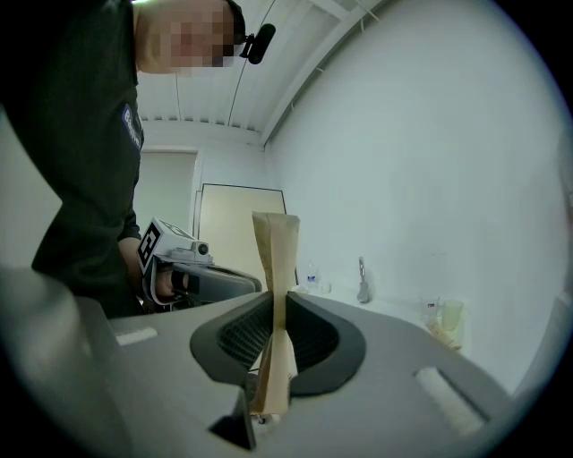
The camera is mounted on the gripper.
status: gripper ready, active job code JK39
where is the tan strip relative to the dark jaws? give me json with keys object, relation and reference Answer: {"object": "tan strip", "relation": "between", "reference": "dark jaws"}
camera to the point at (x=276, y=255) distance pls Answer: 0.11 m
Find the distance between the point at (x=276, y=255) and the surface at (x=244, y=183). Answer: 1.66 m
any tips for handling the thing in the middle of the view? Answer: grip it gently so it doesn't crumple
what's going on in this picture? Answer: a fisheye view from a gripper shows a tan, papery-looking strip between its dark jaws, with a person in dark clothes holding a device on the left and a plain white room behind.
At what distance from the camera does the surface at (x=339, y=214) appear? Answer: 0.84 m
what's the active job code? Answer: JK39
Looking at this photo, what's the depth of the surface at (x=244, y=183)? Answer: 1.60 m
